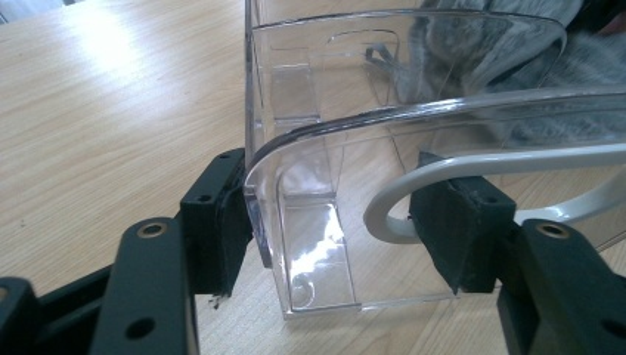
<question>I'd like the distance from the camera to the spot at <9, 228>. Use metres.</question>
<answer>Looks like 0.206 m.</answer>
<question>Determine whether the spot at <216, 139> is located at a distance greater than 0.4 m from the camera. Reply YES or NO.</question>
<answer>NO.</answer>
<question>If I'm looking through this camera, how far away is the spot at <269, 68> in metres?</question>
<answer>0.280 m or so.</answer>
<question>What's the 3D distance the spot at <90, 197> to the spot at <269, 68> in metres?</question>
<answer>Just about 0.170 m.</answer>
